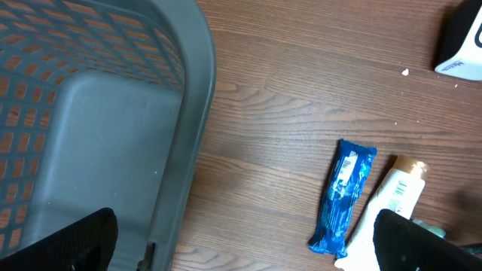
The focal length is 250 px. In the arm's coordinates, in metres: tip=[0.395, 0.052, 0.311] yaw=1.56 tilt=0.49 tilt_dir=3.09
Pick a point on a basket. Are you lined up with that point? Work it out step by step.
Basket: at (108, 61)
Where the gripper would land: (237, 162)
Error right in the picture ~ -0.178 m
Error up in the picture ~ 0.142 m
Picture right, in the arm's axes = (cos(yaw), sin(yaw)) = (cos(1.56), sin(1.56)) = (0.011, 1.000)
Picture up, in the arm's axes = (-sin(yaw), cos(yaw)) = (-1.000, 0.011)
Move = error right * picture right + error up * picture up = -0.178 * (0.011, 1.000) + 0.142 * (-1.000, 0.011) = (-0.144, -0.176) m
New position = tip + move = (0.395, 0.052) + (-0.144, -0.176) = (0.251, -0.124) m
Length of the move = sqrt((-0.144)**2 + (-0.176)**2) = 0.227 m
Lined up (within 0.02 m)? 0.227 >= 0.02, so no
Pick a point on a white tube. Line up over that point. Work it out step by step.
White tube: at (395, 196)
Where the gripper would land: (237, 162)
Error right in the picture ~ 0.245 m
Error up in the picture ~ -0.049 m
Picture right, in the arm's axes = (cos(yaw), sin(yaw)) = (cos(1.56), sin(1.56)) = (0.011, 1.000)
Picture up, in the arm's axes = (-sin(yaw), cos(yaw)) = (-1.000, 0.011)
Move = error right * picture right + error up * picture up = 0.245 * (0.011, 1.000) + (-0.049) * (-1.000, 0.011) = (0.052, 0.244) m
New position = tip + move = (0.395, 0.052) + (0.052, 0.244) = (0.447, 0.296) m
Length of the move = sqrt(0.052**2 + 0.244**2) = 0.249 m
Lined up to begin with (within 0.02 m)? 0.249 >= 0.02, so no
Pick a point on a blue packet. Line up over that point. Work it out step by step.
Blue packet: at (355, 156)
Where the gripper would land: (237, 162)
Error right in the picture ~ 0.187 m
Error up in the picture ~ 0.012 m
Picture right, in the arm's axes = (cos(yaw), sin(yaw)) = (cos(1.56), sin(1.56)) = (0.011, 1.000)
Picture up, in the arm's axes = (-sin(yaw), cos(yaw)) = (-1.000, 0.011)
Move = error right * picture right + error up * picture up = 0.187 * (0.011, 1.000) + 0.012 * (-1.000, 0.011) = (-0.010, 0.187) m
New position = tip + move = (0.395, 0.052) + (-0.010, 0.187) = (0.385, 0.239) m
Length of the move = sqrt((-0.010)**2 + 0.187**2) = 0.187 m
Lined up to begin with (within 0.02 m)? 0.187 >= 0.02, so no
